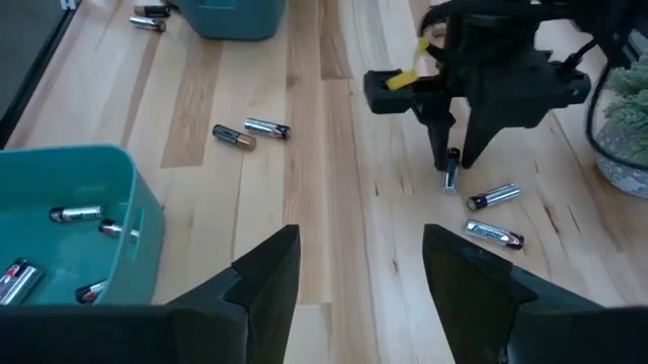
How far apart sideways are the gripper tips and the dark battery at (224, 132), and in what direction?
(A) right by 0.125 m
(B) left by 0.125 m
B
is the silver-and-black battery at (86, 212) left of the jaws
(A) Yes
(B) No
A
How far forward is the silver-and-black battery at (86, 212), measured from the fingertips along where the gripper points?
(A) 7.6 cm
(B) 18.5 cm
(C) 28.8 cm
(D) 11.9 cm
B
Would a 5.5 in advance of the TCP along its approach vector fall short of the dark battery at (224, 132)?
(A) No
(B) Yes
B
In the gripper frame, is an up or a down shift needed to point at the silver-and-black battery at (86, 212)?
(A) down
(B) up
A
